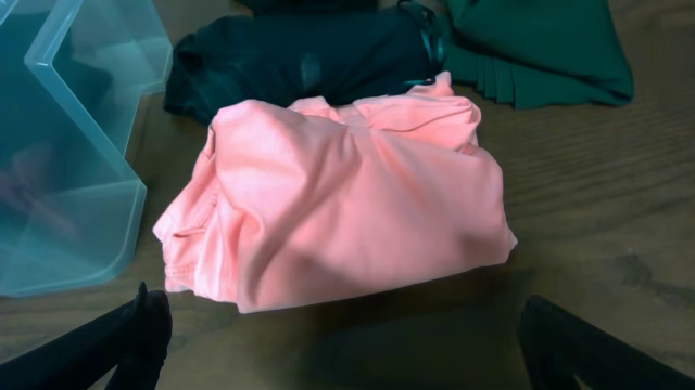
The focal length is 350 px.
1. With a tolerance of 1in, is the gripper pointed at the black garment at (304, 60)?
No
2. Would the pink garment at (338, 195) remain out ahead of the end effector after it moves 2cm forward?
Yes
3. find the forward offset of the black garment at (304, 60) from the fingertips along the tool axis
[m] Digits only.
0.187
